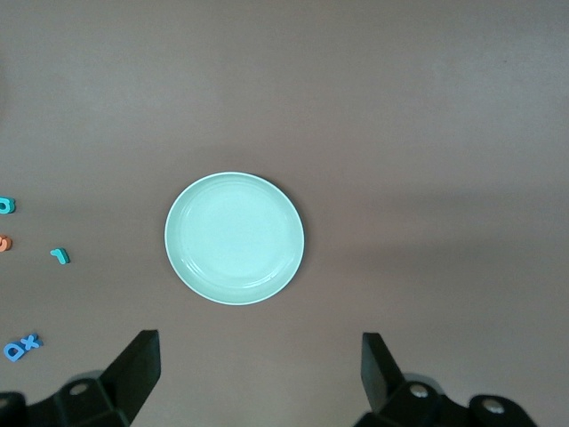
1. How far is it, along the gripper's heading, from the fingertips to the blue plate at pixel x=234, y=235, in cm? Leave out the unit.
34.6
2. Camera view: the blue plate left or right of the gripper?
left
